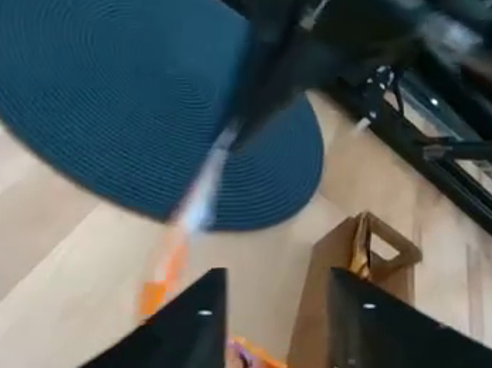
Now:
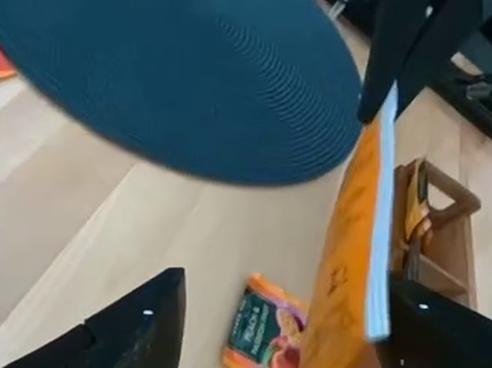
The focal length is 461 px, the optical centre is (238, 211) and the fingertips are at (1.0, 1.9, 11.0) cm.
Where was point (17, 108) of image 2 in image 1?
out of view
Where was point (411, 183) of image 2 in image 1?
[357, 233]
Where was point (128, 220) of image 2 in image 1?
[86, 256]
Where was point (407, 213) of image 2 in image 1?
[352, 260]
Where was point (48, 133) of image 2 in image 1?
[19, 173]
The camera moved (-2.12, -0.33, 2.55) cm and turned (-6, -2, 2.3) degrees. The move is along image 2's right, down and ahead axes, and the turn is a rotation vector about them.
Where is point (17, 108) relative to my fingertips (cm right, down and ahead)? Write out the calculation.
In image 1: out of view, so can't triangulate
Depth by eye ≈ 27.5 cm
Right of the camera = (x - centre x) × depth / focal length = (17 - 238) × 27.5 / 461 = -13.2 cm
Down from the camera = (y - centre y) × depth / focal length = (108 - 211) × 27.5 / 461 = -6.1 cm
Offset = (right, down, depth) - fingertips = (-13.2, -6.1, 27.5) - (1.0, 1.9, 11.0) = (-14.2, -8.0, 16.5) cm
Is that point where the fingertips would close? no
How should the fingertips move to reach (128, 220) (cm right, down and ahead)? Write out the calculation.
In image 1: (86, 256)
Lens distortion: small
Corrected for the turn = (86, 256) rotated by (6, 2, -2.3) degrees = (105, 213)
Parallax in x = 105 - 128 = -23 px
Pixels from centre = 105 - 238 = -133 px
Depth = (focal length × move right - pixels from centre × move ahead) / parallax = (461 × (-2.12) - (-133) × 2.55) / (-23) = (-977.32 - (-339.15)) / (-23) = -638.17 / (-23) = 27.7 cm
Right of the camera = (x - centre x) × depth / focal length = (128 - 238) × 27.7 / 461 = -6.6 cm
Down from the camera = (y - centre y) × depth / focal length = (220 - 211) × 27.7 / 461 = 0.5 cm
Offset = (right, down, depth) - fingertips = (-6.6, 0.5, 27.7) - (1.0, 1.9, 11.0) = (-7.6, -1.4, 16.7) cm
Is that point where the fingertips would close? no
